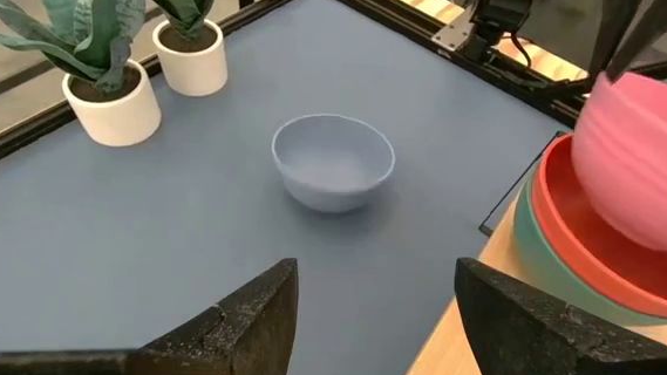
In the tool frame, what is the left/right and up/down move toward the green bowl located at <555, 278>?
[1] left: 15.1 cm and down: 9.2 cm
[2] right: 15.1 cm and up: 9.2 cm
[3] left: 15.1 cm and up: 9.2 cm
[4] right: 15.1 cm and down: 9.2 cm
[4] right: 15.1 cm and down: 9.2 cm
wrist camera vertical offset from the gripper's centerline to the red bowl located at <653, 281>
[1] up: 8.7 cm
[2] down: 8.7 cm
[2] down: 8.7 cm
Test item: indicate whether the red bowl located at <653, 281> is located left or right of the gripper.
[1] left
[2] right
[2] right
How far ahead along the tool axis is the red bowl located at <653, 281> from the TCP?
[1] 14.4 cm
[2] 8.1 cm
[1] 14.4 cm
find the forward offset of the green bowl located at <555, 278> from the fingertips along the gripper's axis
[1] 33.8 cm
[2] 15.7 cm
[2] 15.7 cm
